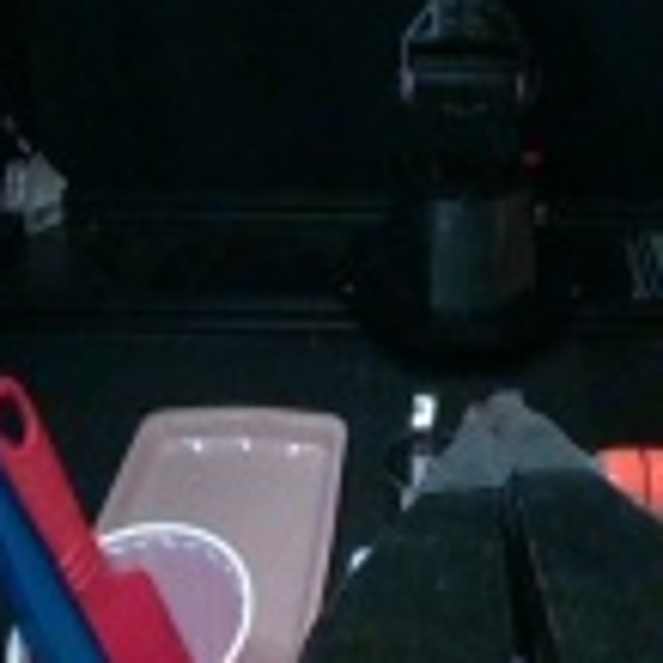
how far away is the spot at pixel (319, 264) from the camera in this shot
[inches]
about 30.9 inches
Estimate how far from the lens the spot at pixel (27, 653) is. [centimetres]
about 40.1 centimetres
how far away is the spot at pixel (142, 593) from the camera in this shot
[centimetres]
about 42.6 centimetres
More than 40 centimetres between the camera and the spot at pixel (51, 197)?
yes
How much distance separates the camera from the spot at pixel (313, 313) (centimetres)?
about 72.3 centimetres
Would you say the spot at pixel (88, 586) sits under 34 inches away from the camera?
yes
